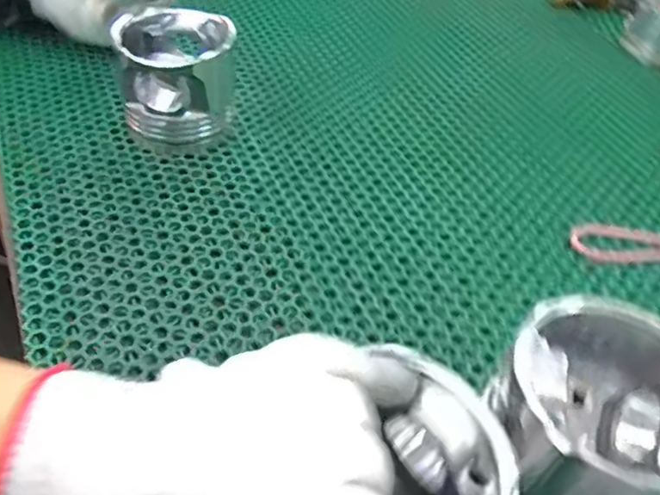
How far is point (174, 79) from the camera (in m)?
0.49
